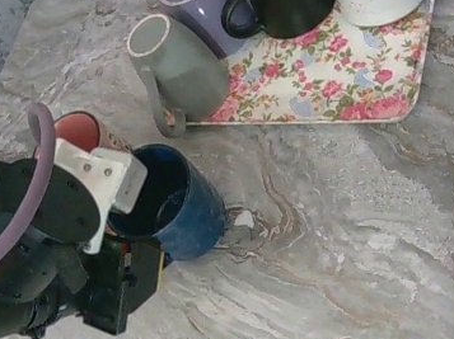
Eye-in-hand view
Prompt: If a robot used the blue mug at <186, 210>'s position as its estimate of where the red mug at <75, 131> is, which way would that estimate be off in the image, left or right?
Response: Right

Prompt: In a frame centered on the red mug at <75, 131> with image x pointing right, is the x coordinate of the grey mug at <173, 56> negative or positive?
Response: Positive

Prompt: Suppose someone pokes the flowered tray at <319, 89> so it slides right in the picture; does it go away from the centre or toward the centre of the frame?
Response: Away from the centre

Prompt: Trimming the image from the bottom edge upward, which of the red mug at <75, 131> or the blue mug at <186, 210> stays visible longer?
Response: The red mug

